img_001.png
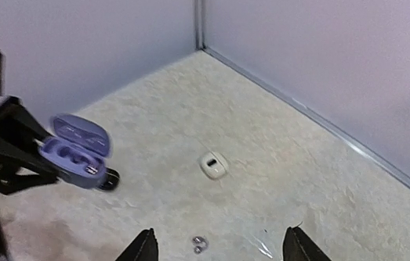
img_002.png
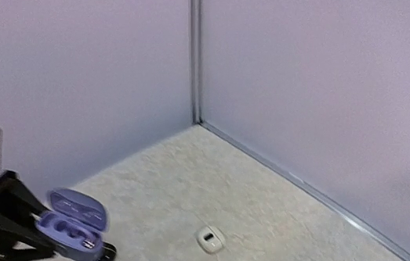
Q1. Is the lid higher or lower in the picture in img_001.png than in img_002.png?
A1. higher

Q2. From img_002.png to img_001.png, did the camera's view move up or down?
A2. down

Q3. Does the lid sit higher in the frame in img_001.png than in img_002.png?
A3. yes

